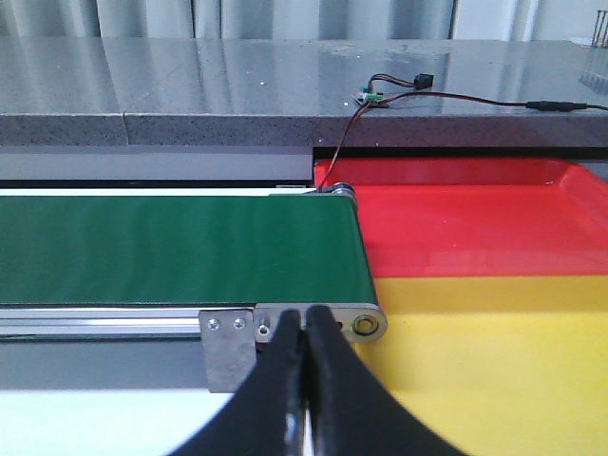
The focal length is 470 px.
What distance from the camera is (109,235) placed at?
357 mm

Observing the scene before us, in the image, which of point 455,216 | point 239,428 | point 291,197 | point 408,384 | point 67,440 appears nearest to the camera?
point 239,428

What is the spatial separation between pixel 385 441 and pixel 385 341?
0.300m

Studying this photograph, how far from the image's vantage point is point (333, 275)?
1.022 ft

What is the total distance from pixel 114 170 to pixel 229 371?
0.376 m

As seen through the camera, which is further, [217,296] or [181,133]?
[181,133]

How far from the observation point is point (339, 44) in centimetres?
100.3

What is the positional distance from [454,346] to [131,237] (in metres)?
0.254

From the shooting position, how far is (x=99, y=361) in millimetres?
340

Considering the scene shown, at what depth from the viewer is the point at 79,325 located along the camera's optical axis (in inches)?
11.28

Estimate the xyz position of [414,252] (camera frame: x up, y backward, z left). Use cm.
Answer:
(-3.5, -46.1, -11.2)

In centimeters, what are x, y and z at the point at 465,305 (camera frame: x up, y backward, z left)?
(-7.1, -37.7, -13.2)

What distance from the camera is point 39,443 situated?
0.922 feet

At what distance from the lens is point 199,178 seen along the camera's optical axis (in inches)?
23.66

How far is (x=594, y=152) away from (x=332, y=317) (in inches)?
23.88

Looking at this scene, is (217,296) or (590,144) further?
(590,144)

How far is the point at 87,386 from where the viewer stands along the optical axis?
319 millimetres

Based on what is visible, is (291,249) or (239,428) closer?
(239,428)

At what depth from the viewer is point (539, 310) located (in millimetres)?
377

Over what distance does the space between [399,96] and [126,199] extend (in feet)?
1.156

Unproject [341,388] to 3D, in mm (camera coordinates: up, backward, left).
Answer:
(-28, -77, -7)

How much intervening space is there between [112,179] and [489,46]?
816 mm

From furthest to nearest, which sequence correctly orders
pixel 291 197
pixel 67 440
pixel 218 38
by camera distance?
1. pixel 218 38
2. pixel 291 197
3. pixel 67 440
